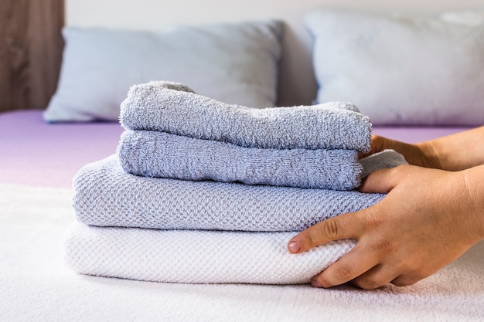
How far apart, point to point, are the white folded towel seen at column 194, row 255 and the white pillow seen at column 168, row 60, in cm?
112.0 centimetres
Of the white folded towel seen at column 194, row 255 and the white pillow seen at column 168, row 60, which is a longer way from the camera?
The white pillow
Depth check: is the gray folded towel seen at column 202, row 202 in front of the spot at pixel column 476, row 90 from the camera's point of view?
Yes
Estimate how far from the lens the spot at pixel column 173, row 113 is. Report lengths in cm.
102.5 centimetres
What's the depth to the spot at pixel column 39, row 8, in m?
2.403 metres
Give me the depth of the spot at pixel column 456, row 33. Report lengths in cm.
201.6 centimetres
